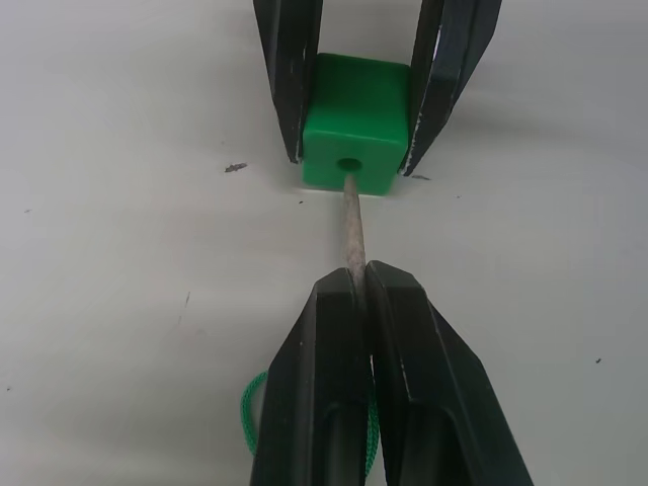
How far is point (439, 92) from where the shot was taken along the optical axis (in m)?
0.097

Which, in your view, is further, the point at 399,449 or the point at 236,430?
the point at 236,430

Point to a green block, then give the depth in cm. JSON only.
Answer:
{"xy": [355, 126], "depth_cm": 10.4}

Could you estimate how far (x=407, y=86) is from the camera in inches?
4.32

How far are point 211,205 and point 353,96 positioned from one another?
55mm

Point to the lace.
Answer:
(249, 411)

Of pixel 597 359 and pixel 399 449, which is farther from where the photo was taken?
pixel 597 359

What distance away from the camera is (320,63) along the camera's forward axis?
112 mm

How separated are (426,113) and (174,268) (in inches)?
3.28

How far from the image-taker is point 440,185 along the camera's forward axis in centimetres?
12.7

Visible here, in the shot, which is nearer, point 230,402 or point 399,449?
point 399,449

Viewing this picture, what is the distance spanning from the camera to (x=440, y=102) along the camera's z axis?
0.099 meters

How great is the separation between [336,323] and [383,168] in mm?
60

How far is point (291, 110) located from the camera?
0.106m

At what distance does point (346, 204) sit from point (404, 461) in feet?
0.240

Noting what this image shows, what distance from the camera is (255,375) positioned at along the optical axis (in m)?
0.106

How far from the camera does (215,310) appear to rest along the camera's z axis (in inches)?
4.48

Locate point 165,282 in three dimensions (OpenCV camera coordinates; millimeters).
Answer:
(-47, 12, 117)

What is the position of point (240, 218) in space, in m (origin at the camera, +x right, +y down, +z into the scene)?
(-0.026, -0.008, 0.125)
